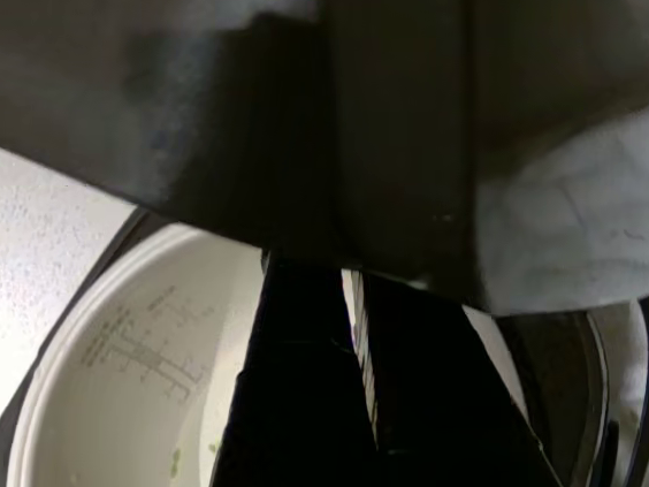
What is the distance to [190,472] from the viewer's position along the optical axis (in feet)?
1.413

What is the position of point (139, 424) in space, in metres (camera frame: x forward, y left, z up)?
(0.414, 0.104, -0.101)

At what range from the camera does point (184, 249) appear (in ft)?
1.209

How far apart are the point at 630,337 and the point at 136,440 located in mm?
260

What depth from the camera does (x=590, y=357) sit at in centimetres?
29.2

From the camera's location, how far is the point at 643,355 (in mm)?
307

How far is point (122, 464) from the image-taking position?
400 mm

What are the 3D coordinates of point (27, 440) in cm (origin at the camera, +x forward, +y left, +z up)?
(35.4, 14.4, -9.5)

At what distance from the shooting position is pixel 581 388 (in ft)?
0.943

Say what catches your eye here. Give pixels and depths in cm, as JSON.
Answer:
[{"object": "pot", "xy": [106, 427], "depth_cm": 39.4}]

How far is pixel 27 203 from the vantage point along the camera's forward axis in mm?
651

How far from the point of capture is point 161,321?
408mm
